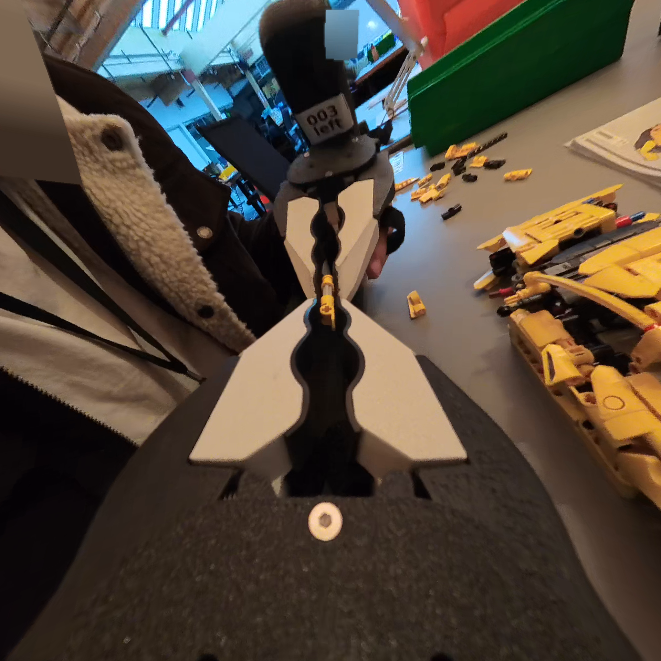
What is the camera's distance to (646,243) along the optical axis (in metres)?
0.125

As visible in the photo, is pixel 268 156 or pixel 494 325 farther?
pixel 268 156

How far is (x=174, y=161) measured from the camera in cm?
29.0

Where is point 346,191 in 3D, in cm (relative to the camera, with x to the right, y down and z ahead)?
(1.2, -9.8, 19.6)

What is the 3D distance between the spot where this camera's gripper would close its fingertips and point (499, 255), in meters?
0.165

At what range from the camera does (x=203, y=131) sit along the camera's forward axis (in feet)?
3.157

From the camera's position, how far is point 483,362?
0.200 m

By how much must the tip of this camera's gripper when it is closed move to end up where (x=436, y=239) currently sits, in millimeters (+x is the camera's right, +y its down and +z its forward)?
(127, -93, 179)

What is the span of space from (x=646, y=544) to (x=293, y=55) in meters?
0.301

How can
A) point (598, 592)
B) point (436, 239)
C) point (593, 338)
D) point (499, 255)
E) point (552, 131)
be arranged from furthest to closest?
point (552, 131) > point (436, 239) > point (499, 255) > point (593, 338) > point (598, 592)

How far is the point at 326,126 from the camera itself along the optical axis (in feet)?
0.713

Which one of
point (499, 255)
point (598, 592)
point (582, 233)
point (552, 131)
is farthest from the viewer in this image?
point (552, 131)

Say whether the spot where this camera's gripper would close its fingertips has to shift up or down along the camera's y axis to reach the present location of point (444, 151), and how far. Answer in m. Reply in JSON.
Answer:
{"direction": "up", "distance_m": 0.305}

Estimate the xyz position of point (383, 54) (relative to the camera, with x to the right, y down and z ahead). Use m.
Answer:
(0.512, -2.690, 2.707)

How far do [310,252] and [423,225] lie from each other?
253 millimetres

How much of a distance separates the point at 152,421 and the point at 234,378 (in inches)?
8.03

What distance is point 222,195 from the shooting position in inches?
12.26

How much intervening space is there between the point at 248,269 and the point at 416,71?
1.519 m

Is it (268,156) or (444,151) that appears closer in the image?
(444,151)

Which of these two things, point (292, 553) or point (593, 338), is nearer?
point (292, 553)

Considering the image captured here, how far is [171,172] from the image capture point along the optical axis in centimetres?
28.8

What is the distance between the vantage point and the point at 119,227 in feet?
0.706

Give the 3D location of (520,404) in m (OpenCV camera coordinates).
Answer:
(0.117, 0.045, 0.170)

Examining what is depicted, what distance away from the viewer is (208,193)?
0.305 metres

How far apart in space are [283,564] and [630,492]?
0.514 ft

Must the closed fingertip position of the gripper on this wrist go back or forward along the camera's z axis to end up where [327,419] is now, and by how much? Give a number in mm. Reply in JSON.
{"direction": "forward", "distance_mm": 63}

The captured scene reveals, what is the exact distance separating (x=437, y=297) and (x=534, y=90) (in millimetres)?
424
